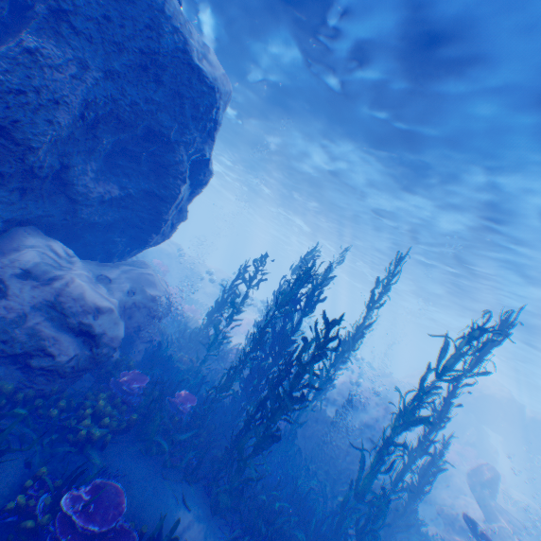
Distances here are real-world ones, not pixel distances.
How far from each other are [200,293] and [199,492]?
23.2 meters

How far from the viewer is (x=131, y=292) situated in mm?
9563

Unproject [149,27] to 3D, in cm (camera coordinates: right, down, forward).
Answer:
(-277, -559, 691)

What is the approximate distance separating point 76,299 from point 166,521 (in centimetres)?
525

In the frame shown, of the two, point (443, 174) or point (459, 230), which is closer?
point (443, 174)

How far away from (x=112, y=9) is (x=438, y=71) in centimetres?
817

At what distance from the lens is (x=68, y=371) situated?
22.7 ft

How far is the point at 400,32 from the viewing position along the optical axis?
7.73 m

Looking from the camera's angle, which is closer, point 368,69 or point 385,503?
point 385,503

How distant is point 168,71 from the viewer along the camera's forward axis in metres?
7.60

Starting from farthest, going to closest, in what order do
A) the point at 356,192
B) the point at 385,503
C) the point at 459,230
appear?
the point at 356,192 > the point at 459,230 > the point at 385,503

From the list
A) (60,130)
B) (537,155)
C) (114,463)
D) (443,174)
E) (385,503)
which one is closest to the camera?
(60,130)

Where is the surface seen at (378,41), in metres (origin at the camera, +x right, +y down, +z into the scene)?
(3.06, -6.49, 8.32)

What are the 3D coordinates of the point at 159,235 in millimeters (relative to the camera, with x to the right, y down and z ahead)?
(-3941, -1278, 10845)

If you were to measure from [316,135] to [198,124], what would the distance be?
7.96 m

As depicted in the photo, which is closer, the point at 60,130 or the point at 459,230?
the point at 60,130

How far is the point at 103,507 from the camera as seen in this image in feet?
17.6

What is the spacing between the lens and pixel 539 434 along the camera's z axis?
28.7 metres

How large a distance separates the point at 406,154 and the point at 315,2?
6350 mm

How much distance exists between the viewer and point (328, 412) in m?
20.4

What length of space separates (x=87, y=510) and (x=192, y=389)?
17.1 ft

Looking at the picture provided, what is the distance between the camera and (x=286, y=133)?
1685cm

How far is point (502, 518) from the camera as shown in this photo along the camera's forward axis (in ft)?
47.7
